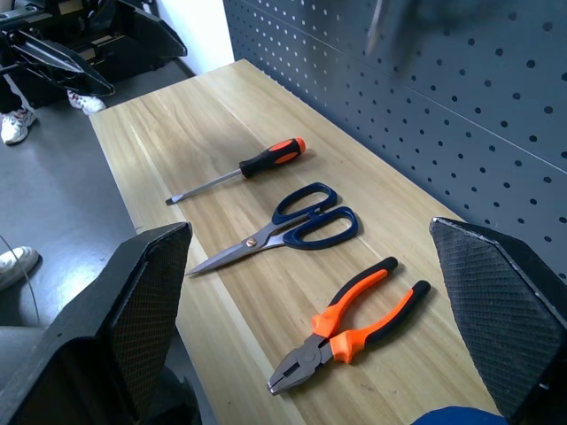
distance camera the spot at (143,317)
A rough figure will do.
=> approximately 3 in
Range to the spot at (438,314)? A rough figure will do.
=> approximately 11 in
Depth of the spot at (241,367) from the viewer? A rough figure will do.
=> approximately 11 in
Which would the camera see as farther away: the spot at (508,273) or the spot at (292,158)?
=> the spot at (292,158)
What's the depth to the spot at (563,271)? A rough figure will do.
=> approximately 12 in
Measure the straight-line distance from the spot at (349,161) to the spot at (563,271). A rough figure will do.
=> approximately 9 in
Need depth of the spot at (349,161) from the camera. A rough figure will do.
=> approximately 17 in
